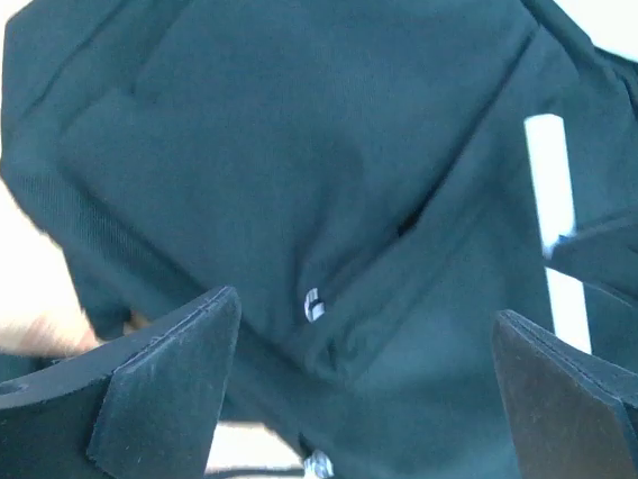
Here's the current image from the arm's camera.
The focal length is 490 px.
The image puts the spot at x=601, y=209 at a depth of 29.4 centimetres.
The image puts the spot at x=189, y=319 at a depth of 12.2 centimetres.
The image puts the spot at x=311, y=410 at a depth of 23.2 centimetres.
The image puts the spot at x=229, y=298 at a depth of 14.8 centimetres.
